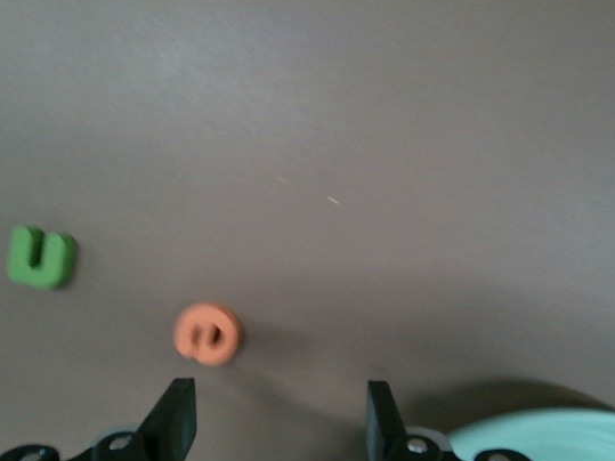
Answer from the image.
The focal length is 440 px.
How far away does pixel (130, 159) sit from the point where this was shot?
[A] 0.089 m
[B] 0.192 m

[B]

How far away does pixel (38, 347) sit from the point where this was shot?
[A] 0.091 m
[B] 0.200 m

[B]

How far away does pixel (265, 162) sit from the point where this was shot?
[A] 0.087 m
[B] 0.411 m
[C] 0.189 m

[C]

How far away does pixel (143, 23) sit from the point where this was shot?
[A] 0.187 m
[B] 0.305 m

[A]

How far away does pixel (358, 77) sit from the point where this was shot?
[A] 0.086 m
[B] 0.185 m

[B]

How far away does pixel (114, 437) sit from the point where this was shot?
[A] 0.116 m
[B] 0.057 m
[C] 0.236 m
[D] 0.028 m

[A]

